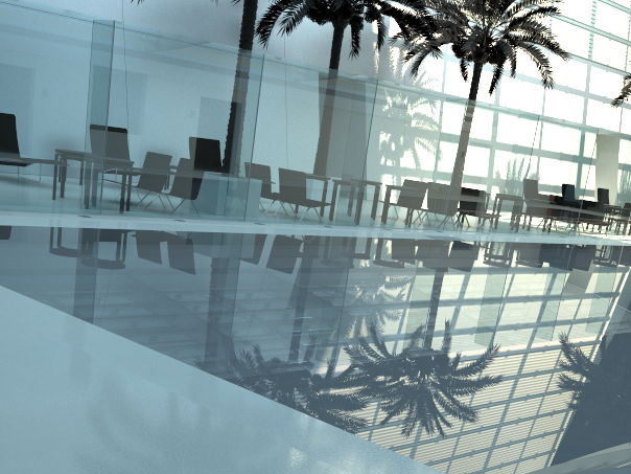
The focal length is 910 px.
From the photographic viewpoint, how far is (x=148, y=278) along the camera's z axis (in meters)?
8.95

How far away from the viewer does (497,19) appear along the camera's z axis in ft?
87.0

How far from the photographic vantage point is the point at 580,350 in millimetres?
8406

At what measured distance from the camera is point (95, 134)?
13.2 metres

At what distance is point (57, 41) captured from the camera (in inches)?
497

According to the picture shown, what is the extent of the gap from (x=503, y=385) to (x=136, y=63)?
8739 millimetres

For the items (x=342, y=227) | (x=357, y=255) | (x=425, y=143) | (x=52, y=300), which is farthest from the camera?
(x=425, y=143)

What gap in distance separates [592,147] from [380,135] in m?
8.12

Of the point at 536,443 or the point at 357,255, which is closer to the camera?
the point at 536,443

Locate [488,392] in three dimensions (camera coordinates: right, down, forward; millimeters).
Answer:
(1203, 1073, 6280)

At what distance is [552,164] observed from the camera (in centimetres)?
2231

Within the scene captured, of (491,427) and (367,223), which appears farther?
(367,223)

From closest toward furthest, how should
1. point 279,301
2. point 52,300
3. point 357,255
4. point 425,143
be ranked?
point 52,300, point 279,301, point 357,255, point 425,143

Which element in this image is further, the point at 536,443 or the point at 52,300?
the point at 52,300

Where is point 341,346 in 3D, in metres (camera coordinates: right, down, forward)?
(0.20, 0.85, 7.09)

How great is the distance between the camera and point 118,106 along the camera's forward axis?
1344cm

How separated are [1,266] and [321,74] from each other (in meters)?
8.85

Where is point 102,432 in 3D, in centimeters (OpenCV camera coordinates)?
(-101, 92, 423)

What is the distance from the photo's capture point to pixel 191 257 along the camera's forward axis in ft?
35.4

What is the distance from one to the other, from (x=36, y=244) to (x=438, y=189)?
10753 millimetres

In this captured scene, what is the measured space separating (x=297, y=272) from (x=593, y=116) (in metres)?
28.9

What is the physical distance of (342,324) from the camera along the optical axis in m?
7.99

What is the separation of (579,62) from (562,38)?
55.2 inches
